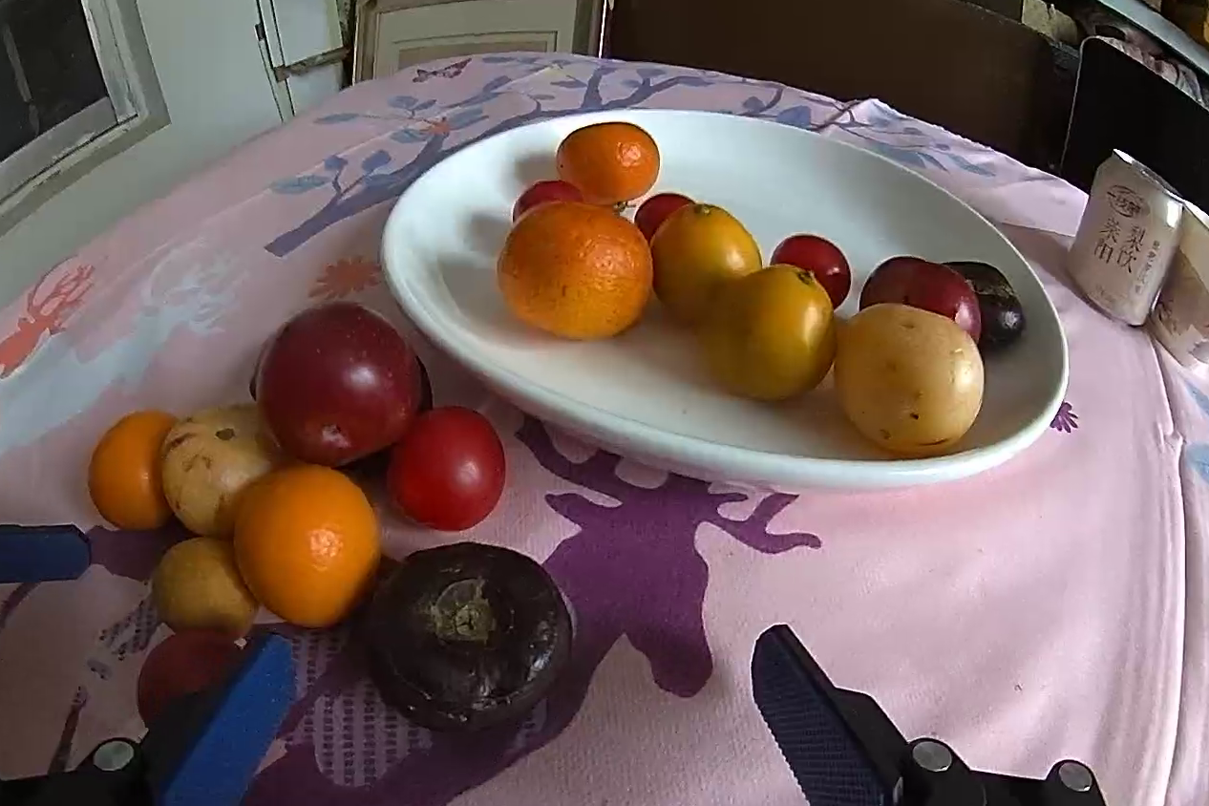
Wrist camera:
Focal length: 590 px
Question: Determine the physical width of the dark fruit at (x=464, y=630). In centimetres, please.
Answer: 4.0 cm.

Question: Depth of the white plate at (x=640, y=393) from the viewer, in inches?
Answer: 6.5 in.

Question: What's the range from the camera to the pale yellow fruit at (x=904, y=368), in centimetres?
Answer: 12.2 cm.

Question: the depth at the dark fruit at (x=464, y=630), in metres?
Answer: 0.113 m.

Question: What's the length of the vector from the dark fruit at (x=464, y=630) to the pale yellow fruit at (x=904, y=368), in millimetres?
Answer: 120 mm.

